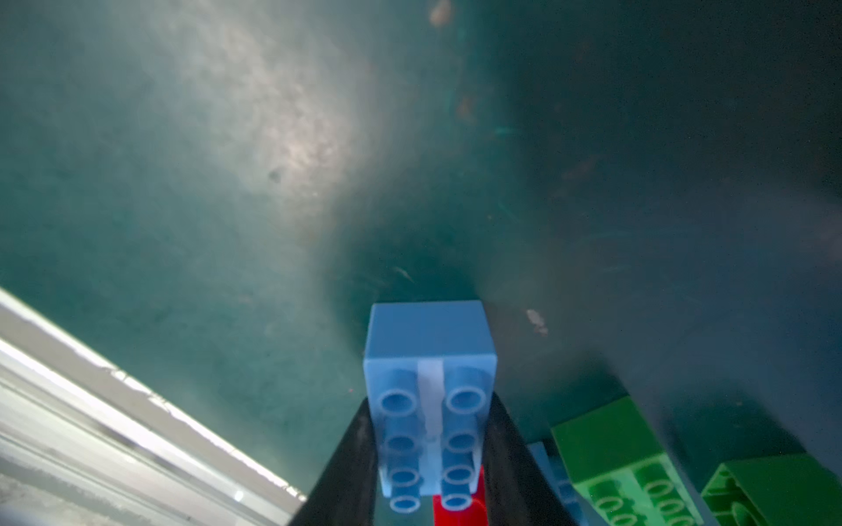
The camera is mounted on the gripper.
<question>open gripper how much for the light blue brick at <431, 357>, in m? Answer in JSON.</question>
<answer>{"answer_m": 0.030}</answer>
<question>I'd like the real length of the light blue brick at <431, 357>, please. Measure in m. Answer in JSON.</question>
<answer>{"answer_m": 0.058}</answer>
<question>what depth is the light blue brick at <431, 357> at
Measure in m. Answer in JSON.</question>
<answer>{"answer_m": 0.070}</answer>
